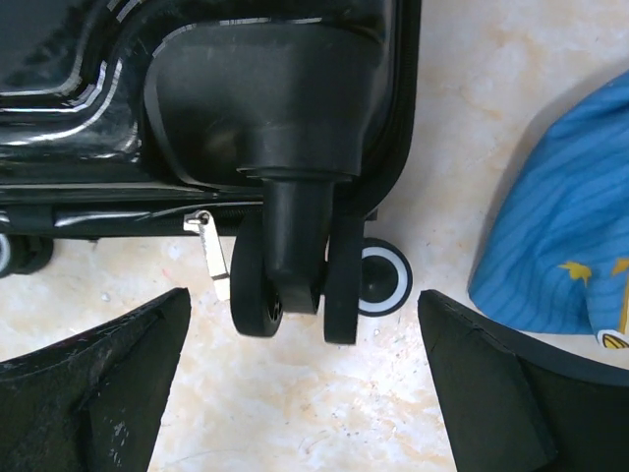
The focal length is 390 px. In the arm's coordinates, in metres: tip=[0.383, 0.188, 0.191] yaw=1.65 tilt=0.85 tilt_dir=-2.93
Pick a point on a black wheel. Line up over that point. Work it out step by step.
Black wheel: pixel (387, 274)
Going straight down, the gripper lands at: (304, 291)
Gap right in the picture ≈ 0.037 m
Gap up in the picture ≈ -0.008 m (measured in the arm's xy plane; from this camera angle, the point appears above the landing spot)
Picture right, in the arm's axes = (cos(yaw), sin(yaw)) = (cos(1.65), sin(1.65)) = (-0.079, 0.997)
Picture up, in the arm's axes = (-sin(yaw), cos(yaw)) = (-0.997, -0.079)
Move = gap right × picture right + gap up × picture up = 0.037 × (-0.079, 0.997) + (-0.008) × (-0.997, -0.079) = (0.005, 0.038) m
Goal = tip + move = (0.383, 0.188) + (0.005, 0.038) = (0.388, 0.226) m
Length of the move = √(0.005² + 0.038²) = 0.038 m
Lined up before the move (within 0.02 m)? 0.038 ≥ 0.02, so no
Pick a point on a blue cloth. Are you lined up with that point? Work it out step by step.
Blue cloth: pixel (551, 274)
Going straight down, the gripper lands at: (304, 291)
Gap right in the picture ≈ 0.163 m
Gap up in the picture ≈ -0.010 m (measured in the arm's xy plane; from this camera angle, the point appears above the landing spot)
Picture right, in the arm's axes = (cos(yaw), sin(yaw)) = (cos(1.65), sin(1.65)) = (-0.079, 0.997)
Picture up, in the arm's axes = (-sin(yaw), cos(yaw)) = (-0.997, -0.079)
Move = gap right × picture right + gap up × picture up = 0.163 × (-0.079, 0.997) + (-0.010) × (-0.997, -0.079) = (-0.003, 0.163) m
Goal = tip + move = (0.383, 0.188) + (-0.003, 0.163) = (0.380, 0.351) m
Length of the move = √((-0.003)² + 0.163²) = 0.163 m
Lined up (within 0.02 m)? 0.163 ≥ 0.02, so no
